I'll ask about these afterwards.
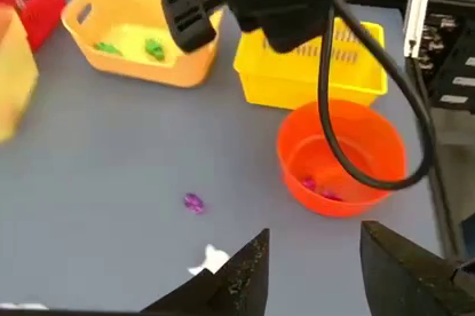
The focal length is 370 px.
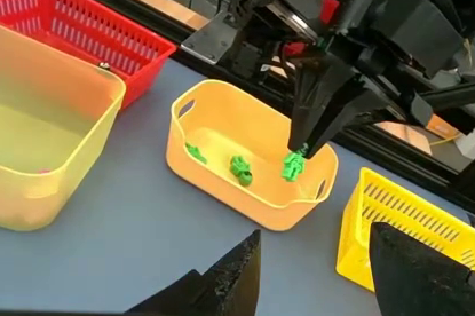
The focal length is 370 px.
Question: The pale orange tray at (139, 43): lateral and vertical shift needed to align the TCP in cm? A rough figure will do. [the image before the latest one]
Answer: 17 left, then 5 up

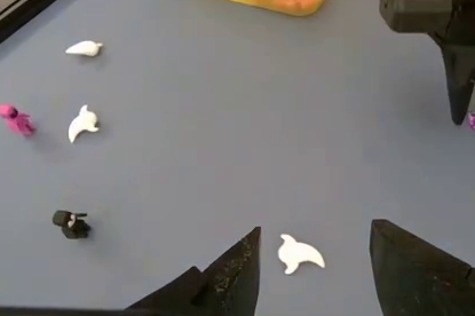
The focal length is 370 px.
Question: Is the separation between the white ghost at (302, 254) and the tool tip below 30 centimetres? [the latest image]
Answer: yes

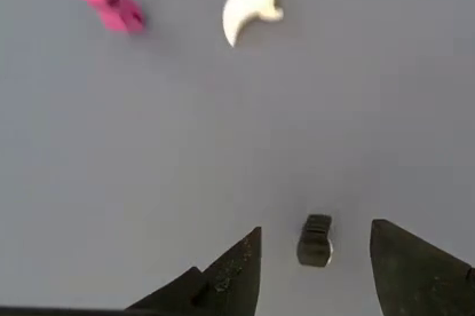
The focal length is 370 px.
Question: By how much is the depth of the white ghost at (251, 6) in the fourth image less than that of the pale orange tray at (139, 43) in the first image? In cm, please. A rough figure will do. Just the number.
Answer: 28

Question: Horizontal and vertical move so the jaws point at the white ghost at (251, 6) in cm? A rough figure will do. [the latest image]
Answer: 2 left, then 7 up

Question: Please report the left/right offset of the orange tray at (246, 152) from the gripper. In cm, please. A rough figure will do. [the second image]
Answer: 4 left

